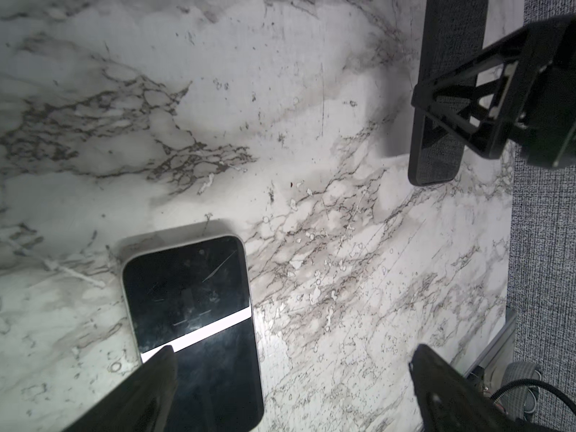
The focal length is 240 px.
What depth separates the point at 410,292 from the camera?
0.986 ft

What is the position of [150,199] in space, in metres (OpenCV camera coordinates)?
(-0.080, -0.008, 0.142)

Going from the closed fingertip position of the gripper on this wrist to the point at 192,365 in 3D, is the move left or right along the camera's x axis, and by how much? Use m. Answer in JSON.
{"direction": "left", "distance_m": 0.062}

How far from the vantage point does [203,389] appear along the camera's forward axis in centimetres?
16.0

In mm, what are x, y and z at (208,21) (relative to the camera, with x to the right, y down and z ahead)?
(-49, -112, 152)

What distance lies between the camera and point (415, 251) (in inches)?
11.83

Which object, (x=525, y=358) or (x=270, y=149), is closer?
(x=270, y=149)

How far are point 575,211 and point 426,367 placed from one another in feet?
2.090

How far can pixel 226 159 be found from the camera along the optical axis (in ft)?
0.540

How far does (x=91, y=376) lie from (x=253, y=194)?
13.6 centimetres

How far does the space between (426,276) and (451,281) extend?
0.260 feet

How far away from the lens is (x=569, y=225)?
466 millimetres

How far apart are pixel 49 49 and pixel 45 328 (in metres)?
0.126

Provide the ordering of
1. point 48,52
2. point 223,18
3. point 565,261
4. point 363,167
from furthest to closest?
point 565,261, point 363,167, point 223,18, point 48,52

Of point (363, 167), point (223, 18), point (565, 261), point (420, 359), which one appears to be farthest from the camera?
point (565, 261)

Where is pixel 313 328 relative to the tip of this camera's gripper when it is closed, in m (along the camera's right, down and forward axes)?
(0.022, 0.043, 0.125)

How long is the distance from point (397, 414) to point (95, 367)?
1.142 feet

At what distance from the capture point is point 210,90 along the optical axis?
15.6cm

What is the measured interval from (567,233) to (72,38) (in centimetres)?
75.7

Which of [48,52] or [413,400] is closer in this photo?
[48,52]

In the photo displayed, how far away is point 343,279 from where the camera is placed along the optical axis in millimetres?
234

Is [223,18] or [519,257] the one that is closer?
[223,18]

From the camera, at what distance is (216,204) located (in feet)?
0.535

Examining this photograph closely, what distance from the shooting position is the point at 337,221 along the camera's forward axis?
0.224 metres

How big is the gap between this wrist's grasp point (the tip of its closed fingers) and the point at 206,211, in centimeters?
10.3

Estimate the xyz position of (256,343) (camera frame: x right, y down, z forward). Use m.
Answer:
(-0.024, 0.094, 0.188)

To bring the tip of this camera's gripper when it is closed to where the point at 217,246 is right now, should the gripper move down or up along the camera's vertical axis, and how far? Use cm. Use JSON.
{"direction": "up", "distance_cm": 3.4}
